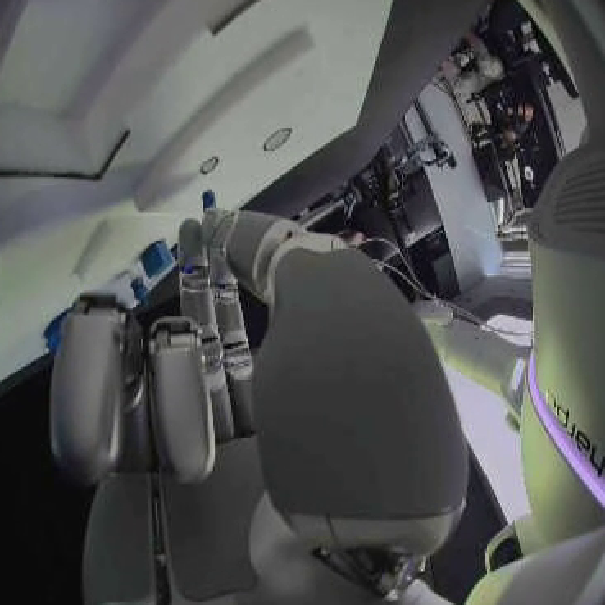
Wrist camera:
### does the spot at (x=364, y=186) exceed 58 inches in distance from the camera
Return a boolean.
false

### Can you tell how far the spot at (x=110, y=279) is from the camera?
5.7 inches

### From the camera, how far is the spot at (x=445, y=333)?
17.7 inches

### Is it the spot at (x=386, y=89) or the spot at (x=184, y=189) that's farther from the camera?
the spot at (x=386, y=89)

### Give me the range from the camera to the spot at (x=150, y=271).
5.8 inches

